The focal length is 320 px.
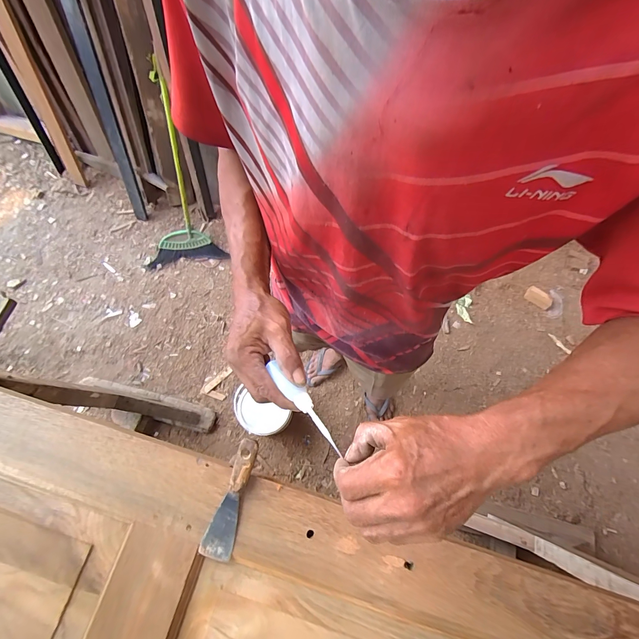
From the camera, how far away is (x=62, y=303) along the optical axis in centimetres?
143.1

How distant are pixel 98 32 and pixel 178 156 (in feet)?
1.418

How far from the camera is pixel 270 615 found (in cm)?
43.9

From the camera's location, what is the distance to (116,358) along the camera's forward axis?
133.5 cm

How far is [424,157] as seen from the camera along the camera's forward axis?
19.0 centimetres

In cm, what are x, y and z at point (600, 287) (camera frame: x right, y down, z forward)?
(26.4, -3.0, 29.6)

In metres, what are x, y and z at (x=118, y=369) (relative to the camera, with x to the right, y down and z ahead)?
(-0.838, 0.208, 1.315)

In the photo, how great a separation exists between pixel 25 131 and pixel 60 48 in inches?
26.82

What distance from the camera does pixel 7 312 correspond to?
0.605m

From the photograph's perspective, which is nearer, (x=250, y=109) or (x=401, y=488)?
(x=401, y=488)

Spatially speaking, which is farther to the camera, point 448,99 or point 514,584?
point 514,584

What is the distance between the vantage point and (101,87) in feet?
3.916

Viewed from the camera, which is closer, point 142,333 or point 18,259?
point 142,333

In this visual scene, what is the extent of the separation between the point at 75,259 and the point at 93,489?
142.4cm

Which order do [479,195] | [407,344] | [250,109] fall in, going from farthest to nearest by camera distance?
1. [407,344]
2. [250,109]
3. [479,195]

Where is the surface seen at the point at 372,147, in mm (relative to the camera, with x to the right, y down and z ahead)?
(34, -109, 200)

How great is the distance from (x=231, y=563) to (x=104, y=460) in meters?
0.247

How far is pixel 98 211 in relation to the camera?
1.601 metres

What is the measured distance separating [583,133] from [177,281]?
1.505 m

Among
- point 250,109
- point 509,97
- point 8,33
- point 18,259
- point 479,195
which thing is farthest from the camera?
point 18,259

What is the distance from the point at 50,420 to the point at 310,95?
59.7 centimetres

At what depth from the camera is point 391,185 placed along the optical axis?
221mm

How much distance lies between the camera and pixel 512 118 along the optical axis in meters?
0.166
